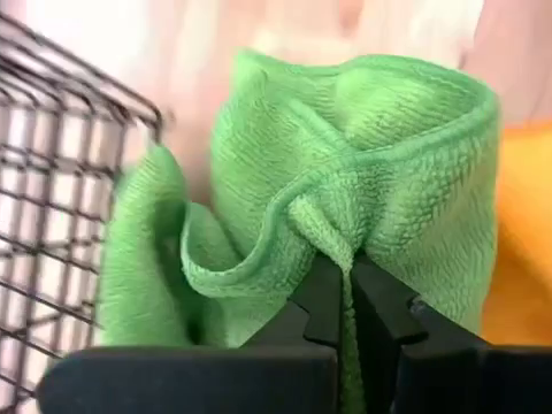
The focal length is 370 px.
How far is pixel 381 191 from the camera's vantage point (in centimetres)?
9.6

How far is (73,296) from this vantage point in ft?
0.70

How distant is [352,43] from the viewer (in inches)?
6.19

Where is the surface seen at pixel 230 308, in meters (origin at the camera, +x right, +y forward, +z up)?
(-0.014, 0.115, -0.031)

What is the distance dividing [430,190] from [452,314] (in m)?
0.04

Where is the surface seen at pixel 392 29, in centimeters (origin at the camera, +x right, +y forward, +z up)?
(4.8, 15.0, 7.3)

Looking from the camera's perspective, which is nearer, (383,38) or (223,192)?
(223,192)

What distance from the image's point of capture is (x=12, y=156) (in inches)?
9.49

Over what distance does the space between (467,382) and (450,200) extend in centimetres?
6.6

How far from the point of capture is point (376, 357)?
0.226ft

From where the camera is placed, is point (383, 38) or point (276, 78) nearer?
point (276, 78)

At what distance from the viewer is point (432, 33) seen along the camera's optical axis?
0.471ft

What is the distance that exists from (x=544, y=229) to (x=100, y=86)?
223 mm

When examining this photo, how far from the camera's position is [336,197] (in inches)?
3.80

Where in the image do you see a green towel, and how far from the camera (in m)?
(396,150), 0.096 m

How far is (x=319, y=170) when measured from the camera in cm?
10.0

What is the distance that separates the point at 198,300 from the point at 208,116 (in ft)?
0.31

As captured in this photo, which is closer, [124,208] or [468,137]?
[468,137]
